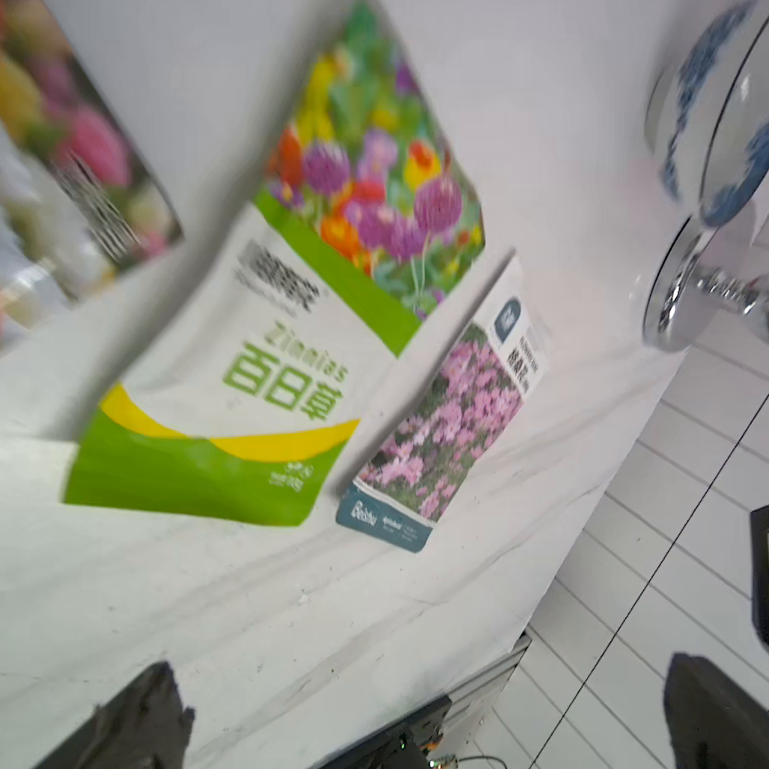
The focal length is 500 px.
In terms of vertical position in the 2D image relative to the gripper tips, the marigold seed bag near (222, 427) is further up.
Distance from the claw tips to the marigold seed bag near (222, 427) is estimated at 13 cm.
